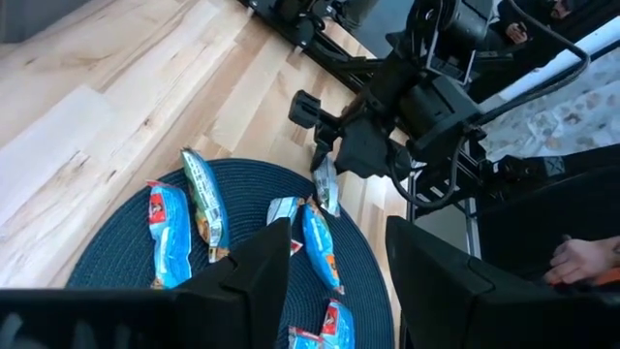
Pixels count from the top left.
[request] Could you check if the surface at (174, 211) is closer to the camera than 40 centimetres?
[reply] Yes.
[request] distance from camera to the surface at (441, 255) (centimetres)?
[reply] Approximately 7.5 centimetres.
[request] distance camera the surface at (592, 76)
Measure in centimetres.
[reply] Approximately 218.1 centimetres.
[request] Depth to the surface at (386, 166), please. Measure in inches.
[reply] Approximately 14.3 inches.
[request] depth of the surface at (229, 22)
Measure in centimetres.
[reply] Approximately 51.7 centimetres.
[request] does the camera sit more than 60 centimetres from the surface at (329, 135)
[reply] No.
